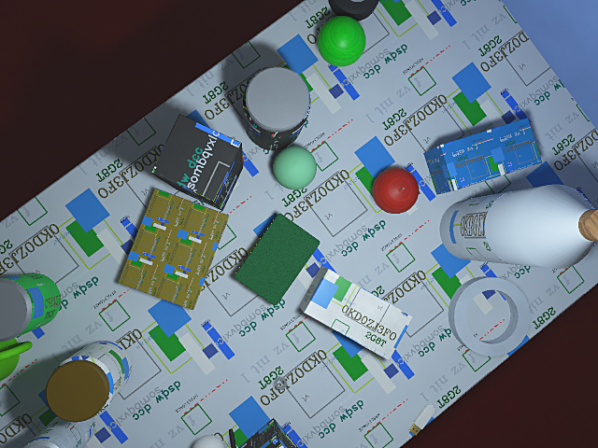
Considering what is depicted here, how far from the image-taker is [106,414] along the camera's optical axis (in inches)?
30.02

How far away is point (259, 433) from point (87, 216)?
37.8 cm

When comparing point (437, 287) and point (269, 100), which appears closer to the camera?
point (269, 100)

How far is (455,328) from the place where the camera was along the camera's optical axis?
2.576 feet

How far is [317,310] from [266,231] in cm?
12.5

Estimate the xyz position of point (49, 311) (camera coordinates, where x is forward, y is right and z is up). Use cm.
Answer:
(71.5, -31.8, -11.1)

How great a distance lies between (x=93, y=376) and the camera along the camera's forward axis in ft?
2.097

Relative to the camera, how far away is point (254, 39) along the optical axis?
0.793 m

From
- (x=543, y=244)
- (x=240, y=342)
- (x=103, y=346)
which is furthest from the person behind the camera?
(x=240, y=342)

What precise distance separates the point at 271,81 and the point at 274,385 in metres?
0.413

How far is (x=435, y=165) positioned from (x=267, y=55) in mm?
282

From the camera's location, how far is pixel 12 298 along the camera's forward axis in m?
0.650

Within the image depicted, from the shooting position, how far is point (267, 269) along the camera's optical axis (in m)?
0.750

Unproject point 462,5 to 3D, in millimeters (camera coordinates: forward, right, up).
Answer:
(821, 238, 320)

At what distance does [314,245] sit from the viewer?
2.481 ft

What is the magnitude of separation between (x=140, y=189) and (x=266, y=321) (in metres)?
0.252

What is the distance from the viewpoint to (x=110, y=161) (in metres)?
0.771

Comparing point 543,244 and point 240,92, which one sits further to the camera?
point 240,92

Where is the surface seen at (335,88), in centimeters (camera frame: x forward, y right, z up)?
(80.2, 5.3, 19.4)

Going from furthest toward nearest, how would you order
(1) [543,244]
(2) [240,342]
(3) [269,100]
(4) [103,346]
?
(2) [240,342]
(4) [103,346]
(3) [269,100]
(1) [543,244]

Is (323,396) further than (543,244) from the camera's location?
Yes

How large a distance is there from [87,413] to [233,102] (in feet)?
1.446

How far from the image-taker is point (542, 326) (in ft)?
2.691
